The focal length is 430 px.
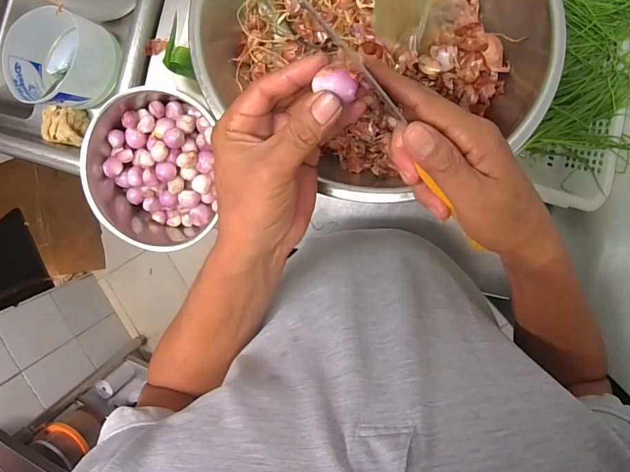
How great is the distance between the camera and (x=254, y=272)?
1.017ft

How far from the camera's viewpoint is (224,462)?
0.741 ft

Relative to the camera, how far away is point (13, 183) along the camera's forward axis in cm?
148.7

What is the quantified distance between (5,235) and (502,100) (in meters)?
1.95

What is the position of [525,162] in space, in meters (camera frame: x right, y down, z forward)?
(0.301, -0.096, 0.545)

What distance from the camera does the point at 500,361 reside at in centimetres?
27.9

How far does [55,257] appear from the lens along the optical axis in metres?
1.51

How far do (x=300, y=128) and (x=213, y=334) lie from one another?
0.641 ft

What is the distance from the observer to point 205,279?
320 millimetres

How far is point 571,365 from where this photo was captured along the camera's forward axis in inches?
12.20

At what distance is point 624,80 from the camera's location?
421 mm

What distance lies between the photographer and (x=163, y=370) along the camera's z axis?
383mm

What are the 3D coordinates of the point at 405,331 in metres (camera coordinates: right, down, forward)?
(0.068, 0.070, 0.304)

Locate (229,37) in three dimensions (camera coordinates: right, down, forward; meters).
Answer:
(-0.088, -0.214, 0.419)
